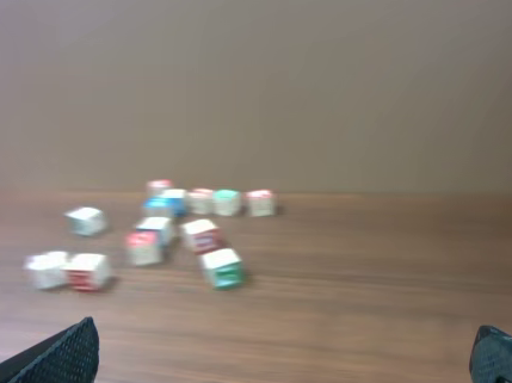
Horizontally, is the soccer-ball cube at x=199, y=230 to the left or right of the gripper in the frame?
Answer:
left
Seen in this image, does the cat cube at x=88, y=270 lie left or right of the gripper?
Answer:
left
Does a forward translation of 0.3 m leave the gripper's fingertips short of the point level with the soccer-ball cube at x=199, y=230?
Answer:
yes
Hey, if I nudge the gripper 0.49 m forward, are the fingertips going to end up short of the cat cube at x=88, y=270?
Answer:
no
